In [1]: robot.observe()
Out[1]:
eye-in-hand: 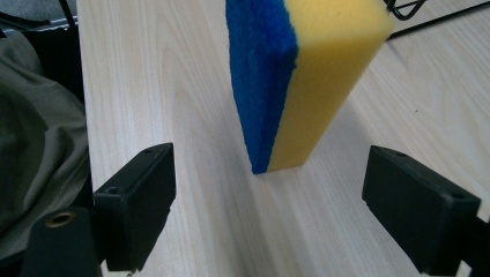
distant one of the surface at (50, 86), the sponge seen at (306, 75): surface at (50, 86)
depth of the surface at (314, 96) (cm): 8.3
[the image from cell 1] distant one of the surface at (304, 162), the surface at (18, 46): surface at (18, 46)
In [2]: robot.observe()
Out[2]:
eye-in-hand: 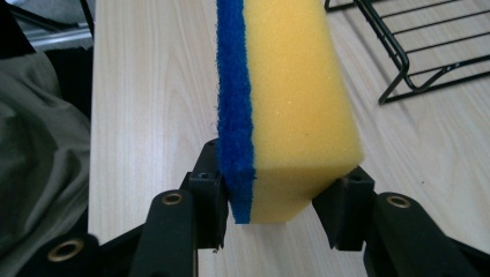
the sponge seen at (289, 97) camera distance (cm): 6.4
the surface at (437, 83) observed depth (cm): 20.0
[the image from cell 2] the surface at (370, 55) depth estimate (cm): 21.4
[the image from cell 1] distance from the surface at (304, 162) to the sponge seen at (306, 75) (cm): 9.5
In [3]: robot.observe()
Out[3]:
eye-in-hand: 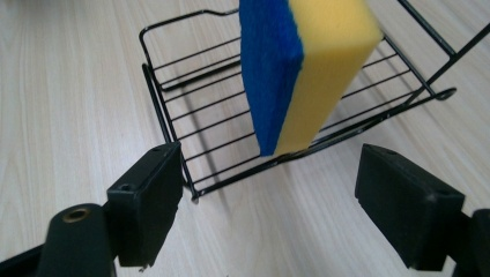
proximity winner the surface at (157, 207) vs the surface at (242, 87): surface at (157, 207)
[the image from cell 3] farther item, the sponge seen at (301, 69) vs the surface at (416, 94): surface at (416, 94)
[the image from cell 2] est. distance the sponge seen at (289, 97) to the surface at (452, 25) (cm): 25.4
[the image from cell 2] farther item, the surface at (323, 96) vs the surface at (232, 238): surface at (232, 238)
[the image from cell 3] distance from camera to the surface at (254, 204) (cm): 19.8
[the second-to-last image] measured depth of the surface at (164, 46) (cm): 22.7
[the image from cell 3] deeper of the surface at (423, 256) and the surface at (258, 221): surface at (258, 221)
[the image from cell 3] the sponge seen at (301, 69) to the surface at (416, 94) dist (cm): 16.9
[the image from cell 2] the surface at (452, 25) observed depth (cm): 22.4
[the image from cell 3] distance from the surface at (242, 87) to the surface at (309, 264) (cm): 16.0
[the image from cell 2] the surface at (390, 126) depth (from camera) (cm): 18.6
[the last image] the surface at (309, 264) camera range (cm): 17.9
